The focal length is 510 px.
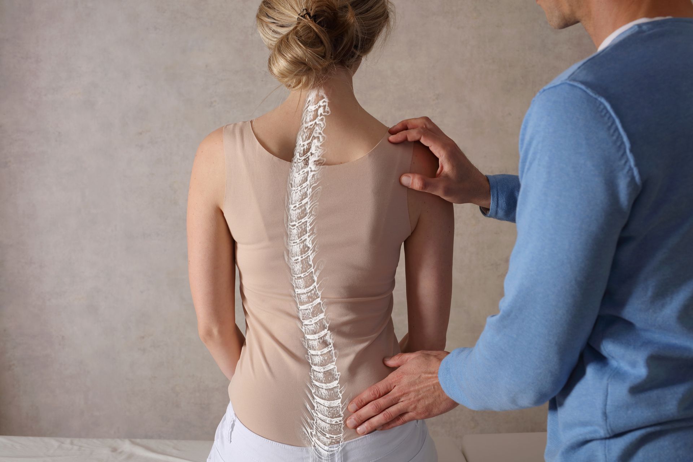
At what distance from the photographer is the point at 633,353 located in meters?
0.61

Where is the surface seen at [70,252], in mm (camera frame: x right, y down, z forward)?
(-1392, 110, 2580)

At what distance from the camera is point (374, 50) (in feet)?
7.79

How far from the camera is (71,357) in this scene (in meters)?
2.66

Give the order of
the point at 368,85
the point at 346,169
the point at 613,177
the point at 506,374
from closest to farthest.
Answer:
the point at 613,177, the point at 506,374, the point at 346,169, the point at 368,85

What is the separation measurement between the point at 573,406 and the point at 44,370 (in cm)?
278

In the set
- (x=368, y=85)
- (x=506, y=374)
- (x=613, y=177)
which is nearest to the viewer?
(x=613, y=177)

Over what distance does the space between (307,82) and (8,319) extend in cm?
243

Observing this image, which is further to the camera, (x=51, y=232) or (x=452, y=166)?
(x=51, y=232)

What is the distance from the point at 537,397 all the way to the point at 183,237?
219cm

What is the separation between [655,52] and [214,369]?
2.52 meters

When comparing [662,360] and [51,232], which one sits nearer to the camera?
[662,360]

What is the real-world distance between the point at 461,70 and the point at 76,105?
6.18 ft

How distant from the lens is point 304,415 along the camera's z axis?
955mm

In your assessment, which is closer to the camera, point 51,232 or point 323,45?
point 323,45

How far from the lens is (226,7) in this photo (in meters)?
2.45

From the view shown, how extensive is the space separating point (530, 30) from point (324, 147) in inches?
77.6

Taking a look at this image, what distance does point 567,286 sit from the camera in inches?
23.4

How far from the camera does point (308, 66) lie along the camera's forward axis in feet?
3.14

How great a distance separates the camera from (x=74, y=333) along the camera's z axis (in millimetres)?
2639

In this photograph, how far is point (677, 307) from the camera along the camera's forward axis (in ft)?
1.96

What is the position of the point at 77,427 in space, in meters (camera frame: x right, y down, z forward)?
(-1.43, 1.05, 2.72)

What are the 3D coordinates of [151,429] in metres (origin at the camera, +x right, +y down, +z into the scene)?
(-1.04, 1.06, 2.74)
